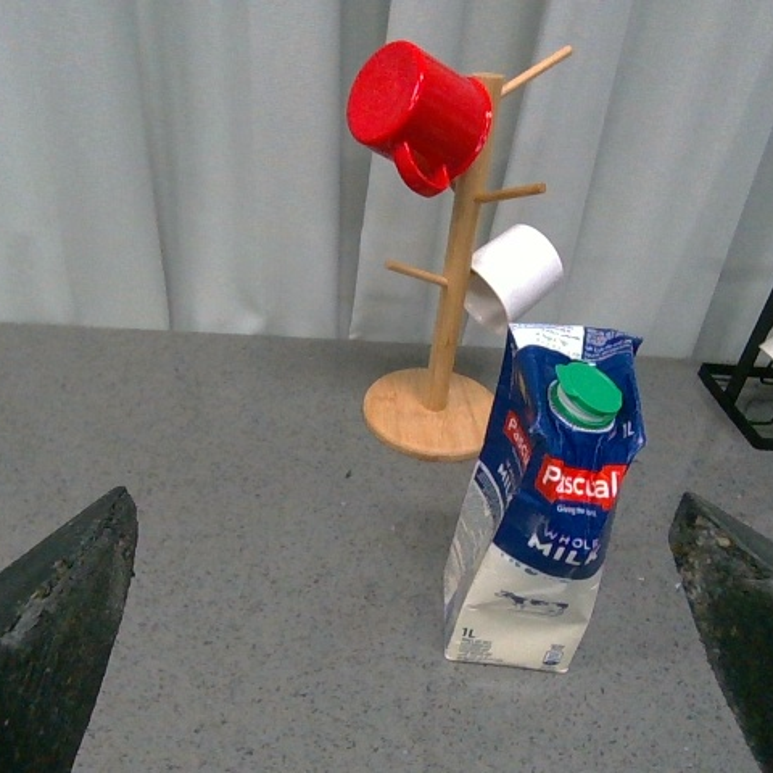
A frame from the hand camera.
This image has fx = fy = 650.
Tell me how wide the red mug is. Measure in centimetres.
9.3
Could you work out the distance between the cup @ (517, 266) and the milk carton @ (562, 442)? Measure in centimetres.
25.9
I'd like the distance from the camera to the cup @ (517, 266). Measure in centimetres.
51.0
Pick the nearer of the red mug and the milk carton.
milk carton
